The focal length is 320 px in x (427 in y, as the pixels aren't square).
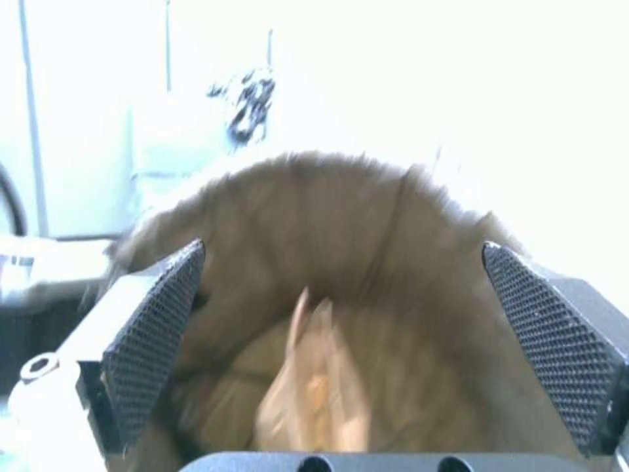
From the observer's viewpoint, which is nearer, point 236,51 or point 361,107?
point 361,107

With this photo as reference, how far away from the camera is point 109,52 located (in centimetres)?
138.6

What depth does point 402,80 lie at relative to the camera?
2.997 feet

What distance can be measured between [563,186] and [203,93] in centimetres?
141.8

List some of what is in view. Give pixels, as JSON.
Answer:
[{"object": "paper bag", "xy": [314, 393]}]

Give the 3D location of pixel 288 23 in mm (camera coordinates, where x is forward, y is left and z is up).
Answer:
(1696, 150, 838)

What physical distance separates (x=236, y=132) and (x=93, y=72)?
622mm

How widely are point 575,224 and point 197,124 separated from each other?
1.434 metres

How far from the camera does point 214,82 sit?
163.0 centimetres

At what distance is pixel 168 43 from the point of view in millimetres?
1492

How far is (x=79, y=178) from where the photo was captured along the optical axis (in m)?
1.422

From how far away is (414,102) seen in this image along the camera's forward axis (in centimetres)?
90.5

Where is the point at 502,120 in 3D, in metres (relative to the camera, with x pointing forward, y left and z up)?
(0.797, -0.463, 0.214)

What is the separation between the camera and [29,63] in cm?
126.8

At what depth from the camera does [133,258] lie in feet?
0.491

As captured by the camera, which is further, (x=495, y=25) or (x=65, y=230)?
(x=65, y=230)

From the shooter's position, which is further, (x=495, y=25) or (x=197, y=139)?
(x=197, y=139)

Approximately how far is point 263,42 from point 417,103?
1.111 m
